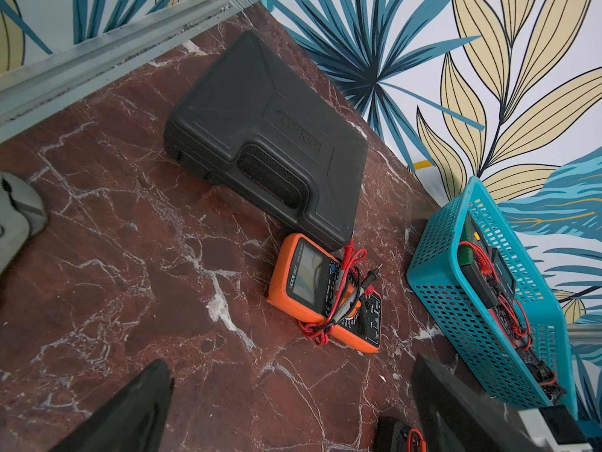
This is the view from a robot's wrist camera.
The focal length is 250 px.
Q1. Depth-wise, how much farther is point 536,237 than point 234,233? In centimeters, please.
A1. ~33.1 cm

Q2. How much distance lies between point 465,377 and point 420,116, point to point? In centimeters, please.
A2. ~47.2 cm

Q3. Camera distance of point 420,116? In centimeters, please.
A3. ~52.6 cm

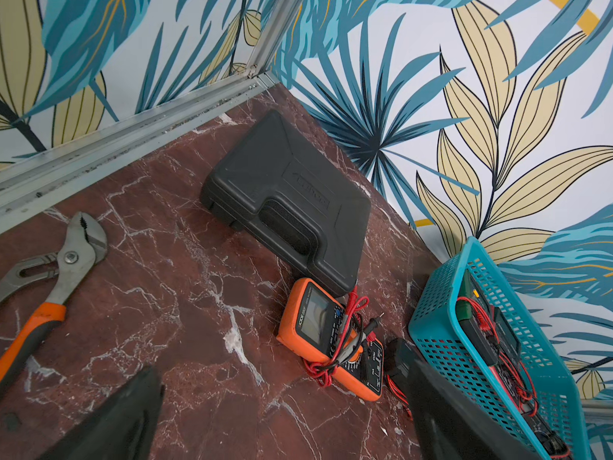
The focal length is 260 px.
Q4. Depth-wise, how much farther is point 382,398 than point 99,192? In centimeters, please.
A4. ~12.7 cm

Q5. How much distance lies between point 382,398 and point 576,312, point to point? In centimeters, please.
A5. ~57.3 cm

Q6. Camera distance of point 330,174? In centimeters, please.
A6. ~41.9 cm

